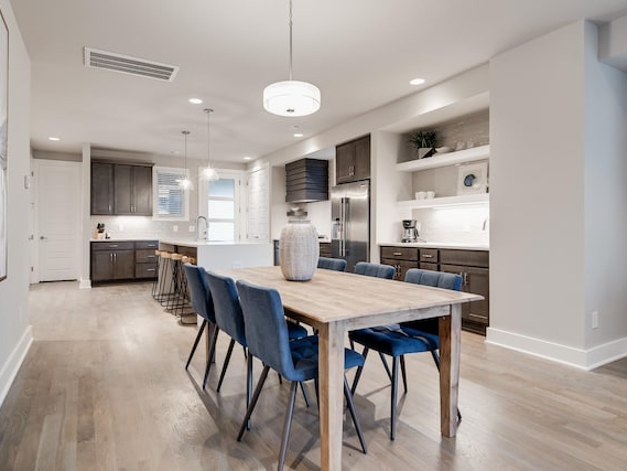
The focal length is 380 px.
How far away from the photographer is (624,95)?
3.45 m

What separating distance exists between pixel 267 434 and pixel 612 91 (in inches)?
150

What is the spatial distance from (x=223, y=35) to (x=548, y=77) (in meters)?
2.74

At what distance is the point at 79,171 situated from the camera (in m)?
7.94

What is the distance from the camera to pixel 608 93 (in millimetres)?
3283

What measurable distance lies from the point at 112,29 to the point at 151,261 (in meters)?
5.25

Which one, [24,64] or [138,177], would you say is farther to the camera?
[138,177]

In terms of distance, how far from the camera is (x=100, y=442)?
1921mm

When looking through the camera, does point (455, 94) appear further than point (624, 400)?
Yes

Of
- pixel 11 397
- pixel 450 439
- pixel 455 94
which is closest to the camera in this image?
pixel 450 439

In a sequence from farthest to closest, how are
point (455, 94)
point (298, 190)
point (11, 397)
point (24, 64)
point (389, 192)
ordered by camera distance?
point (298, 190)
point (389, 192)
point (455, 94)
point (24, 64)
point (11, 397)

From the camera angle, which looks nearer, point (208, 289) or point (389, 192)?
point (208, 289)

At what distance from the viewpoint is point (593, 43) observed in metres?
3.15

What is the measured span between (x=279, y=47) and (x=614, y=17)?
2.66 metres

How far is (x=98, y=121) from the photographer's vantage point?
5651 millimetres

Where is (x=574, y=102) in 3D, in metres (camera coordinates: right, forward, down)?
(2.07, 3.11, -1.06)

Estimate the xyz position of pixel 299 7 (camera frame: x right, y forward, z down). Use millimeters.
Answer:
(-106, 2787, -1655)

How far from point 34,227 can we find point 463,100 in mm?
7983

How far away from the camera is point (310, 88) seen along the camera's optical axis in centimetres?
234

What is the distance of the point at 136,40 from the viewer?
128 inches

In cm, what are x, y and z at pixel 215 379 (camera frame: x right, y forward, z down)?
(-71, 277, 105)

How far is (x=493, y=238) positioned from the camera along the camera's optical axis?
146 inches

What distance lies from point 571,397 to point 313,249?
1914 mm
